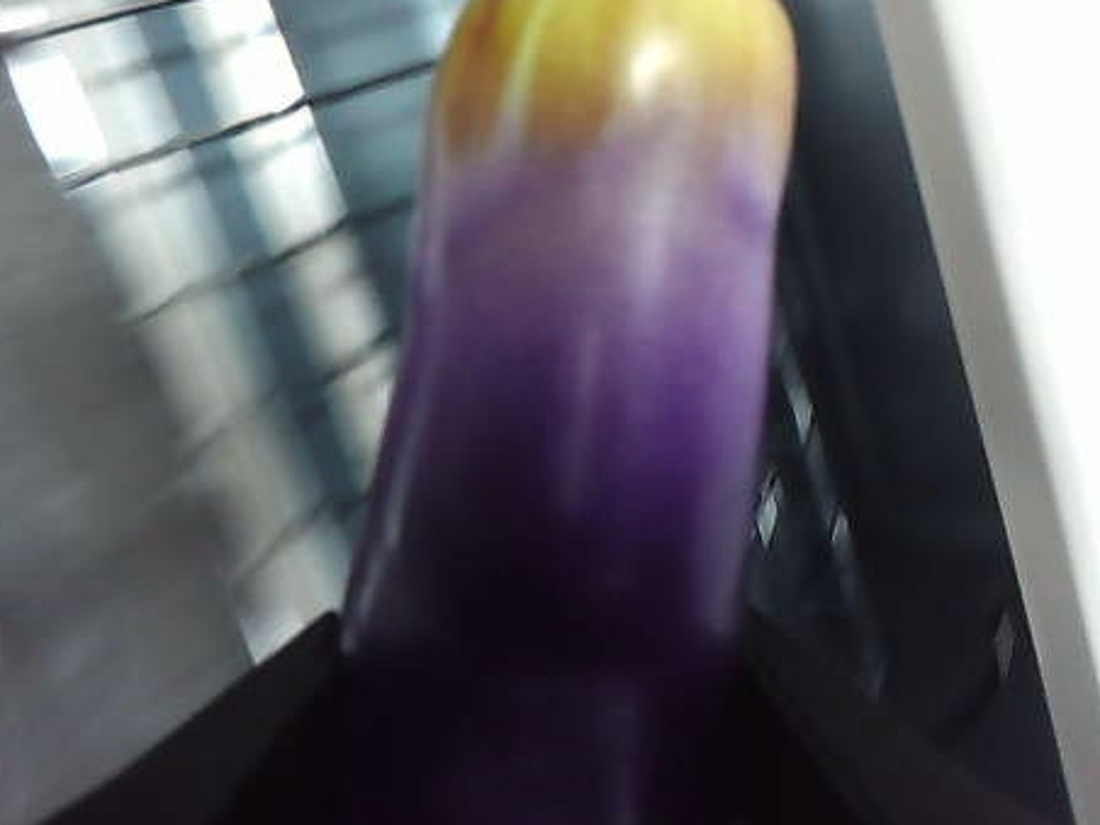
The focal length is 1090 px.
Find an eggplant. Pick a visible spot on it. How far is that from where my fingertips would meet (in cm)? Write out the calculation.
Where the fingertips would meet: pixel (536, 644), depth ~ 12.3 cm
Eggplant: pixel (539, 809), depth ~ 9.1 cm
Forward = object depth - fingertip depth = 9.1 - 12.3 = -3.2 cm
Right of the fingertips ~ 0.0 cm
Down from the fingertips ~ 0.6 cm
Total distance = sqrt(forward**2 + right**2 + down**2) = sqrt((-3.2)**2 + 0.0**2 + 0.6**2) = 3.3 cm
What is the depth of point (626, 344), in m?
0.092
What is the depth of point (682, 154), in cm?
9.3
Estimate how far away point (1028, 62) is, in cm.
13.2
